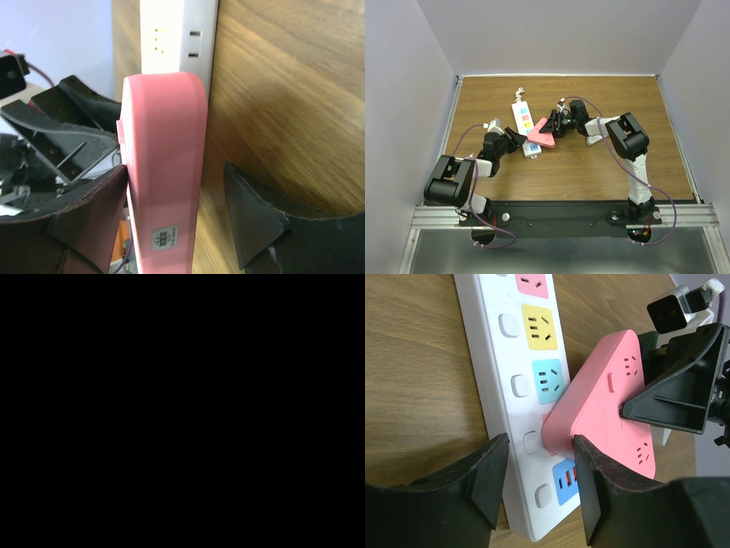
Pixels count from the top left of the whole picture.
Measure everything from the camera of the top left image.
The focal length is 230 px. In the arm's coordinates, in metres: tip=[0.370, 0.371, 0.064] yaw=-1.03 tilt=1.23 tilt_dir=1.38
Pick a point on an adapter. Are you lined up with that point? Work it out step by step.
Adapter: at (165, 160)
Where the gripper would land if lowered vertically: (215, 161)
Error right in the image ~ 0.049 m (as if seen from straight overhead; perspective puts the point's pixel left of the landing spot)
Error up in the image ~ 0.022 m
Image right, in the arm's axes = (cos(yaw), sin(yaw)) = (cos(-1.03), sin(-1.03)) = (0.515, -0.857)
Image up, in the arm's axes = (-sin(yaw), cos(yaw)) = (0.857, 0.515)
Move = error right * image right + error up * image up = 0.049 * (0.515, -0.857) + 0.022 * (0.857, 0.515) = (0.044, -0.031) m
New position = tip + move = (0.370, 0.371) + (0.044, -0.031) = (0.414, 0.340) m
Distance to move = sqrt(0.044**2 + (-0.031)**2) = 0.054 m
Lined up (within 0.02 m)? 0.054 >= 0.02, so no
